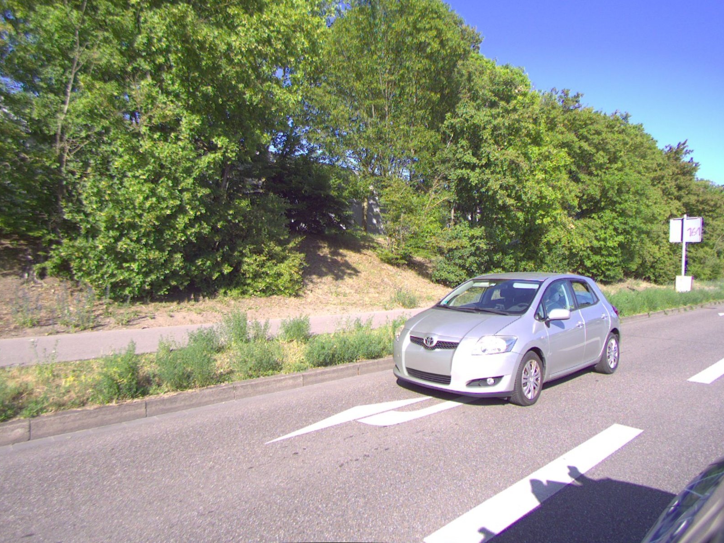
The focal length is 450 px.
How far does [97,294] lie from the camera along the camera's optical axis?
8.77 m

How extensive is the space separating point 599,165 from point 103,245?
27.3m

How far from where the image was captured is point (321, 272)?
1448cm

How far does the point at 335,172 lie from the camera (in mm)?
16651

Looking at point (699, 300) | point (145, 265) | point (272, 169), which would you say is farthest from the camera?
point (699, 300)

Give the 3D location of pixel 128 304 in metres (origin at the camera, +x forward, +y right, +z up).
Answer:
(9.13, -4.89, -0.66)

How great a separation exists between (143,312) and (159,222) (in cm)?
181

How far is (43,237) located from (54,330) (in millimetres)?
2135

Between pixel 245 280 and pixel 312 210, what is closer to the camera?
pixel 245 280

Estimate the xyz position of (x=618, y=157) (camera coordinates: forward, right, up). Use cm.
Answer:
(2891, 1597, 689)

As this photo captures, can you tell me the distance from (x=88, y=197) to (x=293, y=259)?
16.8 feet

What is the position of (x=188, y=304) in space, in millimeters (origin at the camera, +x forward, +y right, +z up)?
(9816, -3887, -714)

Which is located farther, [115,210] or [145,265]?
[145,265]

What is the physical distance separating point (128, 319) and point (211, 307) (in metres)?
1.86

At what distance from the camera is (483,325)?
5326 mm

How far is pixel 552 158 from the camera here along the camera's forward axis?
17456 mm

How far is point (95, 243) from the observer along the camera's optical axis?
8585mm

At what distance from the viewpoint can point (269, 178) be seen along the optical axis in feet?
55.8

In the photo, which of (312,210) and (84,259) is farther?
(312,210)

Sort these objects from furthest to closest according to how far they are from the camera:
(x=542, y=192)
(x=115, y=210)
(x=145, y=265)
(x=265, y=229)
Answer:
(x=542, y=192)
(x=265, y=229)
(x=145, y=265)
(x=115, y=210)

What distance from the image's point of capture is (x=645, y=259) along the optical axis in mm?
34539

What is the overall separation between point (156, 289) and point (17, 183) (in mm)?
3311

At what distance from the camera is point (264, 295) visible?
38.1 ft
